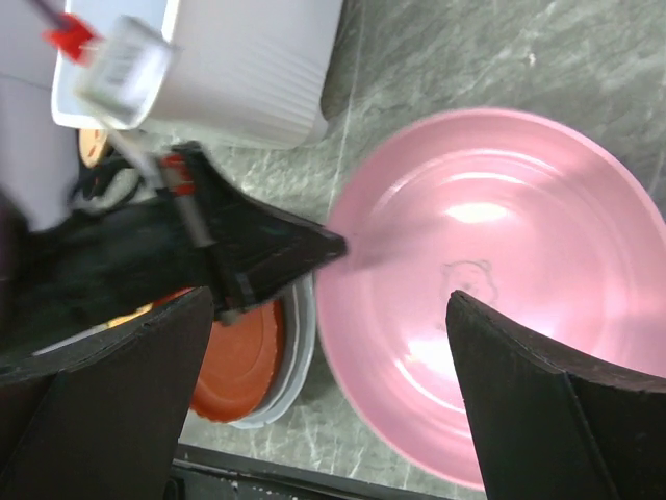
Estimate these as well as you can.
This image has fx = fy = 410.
In the depth comparison of the spot at (636,315) and the spot at (385,375), the closer one is the spot at (636,315).
Of the two, the spot at (537,466) and the spot at (395,442), the farther is the spot at (395,442).
The range from the camera to the spot at (296,49) is 32 centimeters.
The Euclidean distance from the spot at (237,410) to the spot at (385,375) measures 16 centimeters.
Of the spot at (481,47) and the spot at (237,410), the more distant from the viewpoint is the spot at (237,410).
The estimated distance from the spot at (296,49) to the spot at (395,442) is 29 centimeters.
